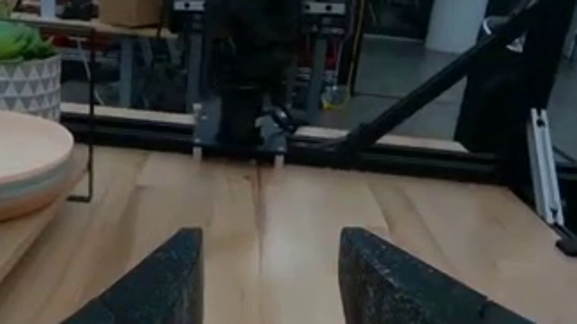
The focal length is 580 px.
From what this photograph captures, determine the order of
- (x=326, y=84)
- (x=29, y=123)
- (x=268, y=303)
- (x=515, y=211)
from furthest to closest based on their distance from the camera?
(x=326, y=84) → (x=515, y=211) → (x=29, y=123) → (x=268, y=303)

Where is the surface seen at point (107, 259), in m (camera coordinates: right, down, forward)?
(-0.156, 0.084, 0.479)

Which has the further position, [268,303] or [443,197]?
[443,197]

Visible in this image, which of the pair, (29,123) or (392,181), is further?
(392,181)

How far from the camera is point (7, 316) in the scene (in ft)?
1.26

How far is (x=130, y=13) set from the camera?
255.3cm

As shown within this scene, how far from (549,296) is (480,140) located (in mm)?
358

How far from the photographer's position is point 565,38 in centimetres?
75.5

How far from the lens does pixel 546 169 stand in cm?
74.2

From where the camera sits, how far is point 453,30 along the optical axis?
5091 millimetres

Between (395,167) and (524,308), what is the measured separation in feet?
1.02

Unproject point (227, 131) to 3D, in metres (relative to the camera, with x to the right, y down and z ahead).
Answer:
(-0.083, -0.040, 0.762)

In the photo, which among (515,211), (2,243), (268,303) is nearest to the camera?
(2,243)

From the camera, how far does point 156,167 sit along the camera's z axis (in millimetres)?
694

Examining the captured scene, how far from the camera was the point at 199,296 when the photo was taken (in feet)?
0.31

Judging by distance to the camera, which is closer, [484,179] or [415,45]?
[484,179]

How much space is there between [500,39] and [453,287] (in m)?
0.77

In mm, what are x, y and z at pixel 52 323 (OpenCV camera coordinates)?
(-166, 114, 388)

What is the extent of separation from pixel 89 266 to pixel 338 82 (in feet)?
11.40

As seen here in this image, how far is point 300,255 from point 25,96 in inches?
13.48

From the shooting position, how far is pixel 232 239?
21.66 inches

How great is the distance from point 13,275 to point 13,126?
16.1 centimetres

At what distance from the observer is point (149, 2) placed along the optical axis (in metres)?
2.60
